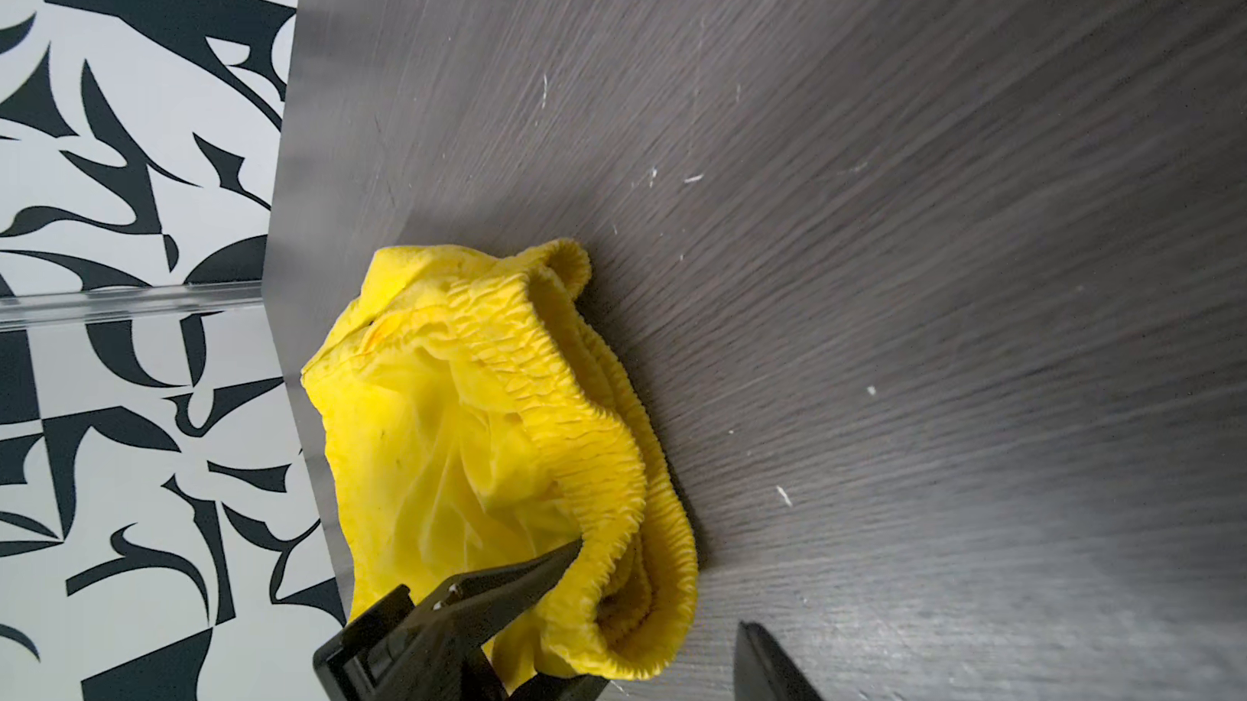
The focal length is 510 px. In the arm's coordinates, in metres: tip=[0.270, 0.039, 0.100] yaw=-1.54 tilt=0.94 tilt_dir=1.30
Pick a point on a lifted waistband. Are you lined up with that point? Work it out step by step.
Lifted waistband: pixel (609, 462)
Where the gripper would land, going straight down: (831, 498)
Error right in the image ≈ -0.069 m
Error up in the image ≈ -0.007 m (as if seen from straight overhead; perspective puts the point's pixel above the landing spot)
Image right, in the arm's axes = (cos(yaw), sin(yaw)) = (cos(-1.54), sin(-1.54)) = (0.031, -1.000)
Image up, in the arm's axes = (-sin(yaw), cos(yaw)) = (1.000, 0.031)
Move = error right * image right + error up * image up = -0.069 * (0.031, -1.000) + (-0.007) * (1.000, 0.031) = (-0.009, 0.069) m
Goal = tip + move = (0.270, 0.039) + (-0.009, 0.069) = (0.261, 0.108) m
Distance to move = sqrt((-0.009)^2 + 0.069^2) = 0.070 m
Lined up (within 0.02 m)? 0.070 >= 0.02, so no
